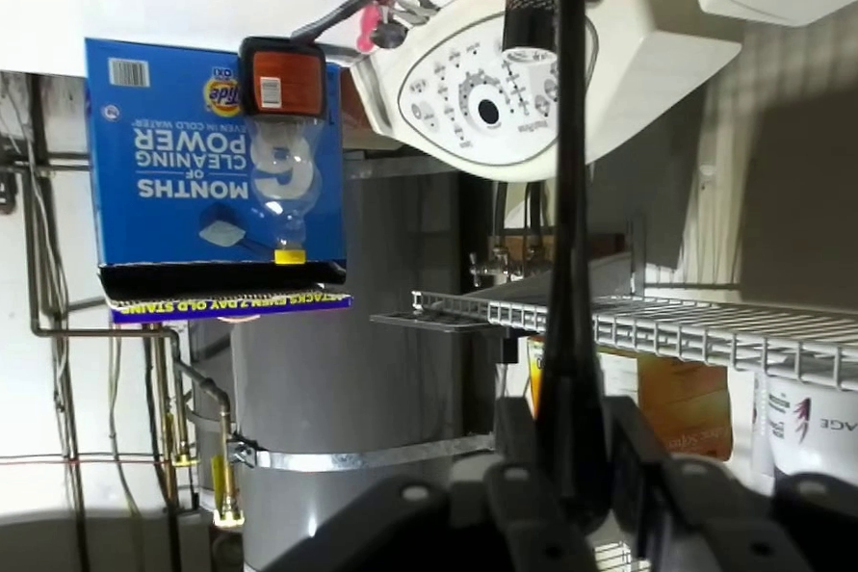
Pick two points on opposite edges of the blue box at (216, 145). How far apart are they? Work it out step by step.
Physical span ≈ 27.3 cm
Edges: (216, 52), (216, 298)
Apparent span = 298 - 52 = 246 px
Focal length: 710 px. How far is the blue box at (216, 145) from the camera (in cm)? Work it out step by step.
Distance from the camera = focal length × physical span / apparent span = 710 × 27.3 / 246 = 78.8 cm
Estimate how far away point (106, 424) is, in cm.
185.9
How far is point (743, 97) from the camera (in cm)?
80.8
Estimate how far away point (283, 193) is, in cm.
82.9
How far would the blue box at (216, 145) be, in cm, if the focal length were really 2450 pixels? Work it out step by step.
Distance from the camera = focal length × physical span / apparent span = 2450 × 27.3 / 246 = 271.9 cm
